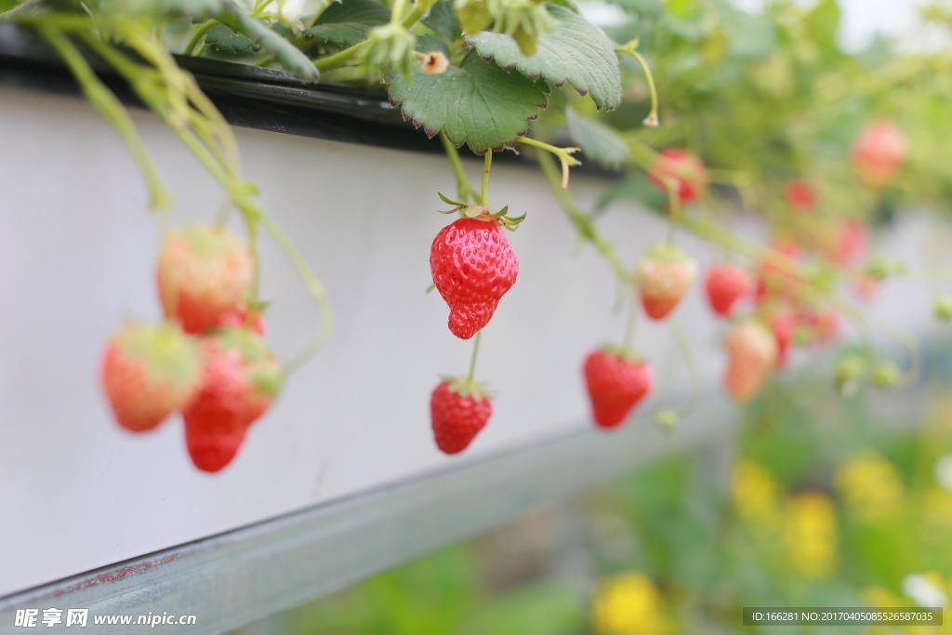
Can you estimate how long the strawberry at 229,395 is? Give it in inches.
1.8 inches
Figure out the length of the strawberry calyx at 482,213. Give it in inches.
1.4 inches
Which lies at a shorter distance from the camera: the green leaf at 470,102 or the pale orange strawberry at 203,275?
the pale orange strawberry
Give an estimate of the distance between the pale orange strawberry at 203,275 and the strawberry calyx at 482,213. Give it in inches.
4.9 inches
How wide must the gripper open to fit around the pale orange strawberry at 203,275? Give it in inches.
1.2 inches
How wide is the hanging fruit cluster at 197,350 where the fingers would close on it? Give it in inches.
2.0 inches
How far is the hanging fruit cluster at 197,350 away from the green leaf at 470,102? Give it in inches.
5.6 inches
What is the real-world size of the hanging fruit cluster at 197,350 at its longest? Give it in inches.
2.8 inches
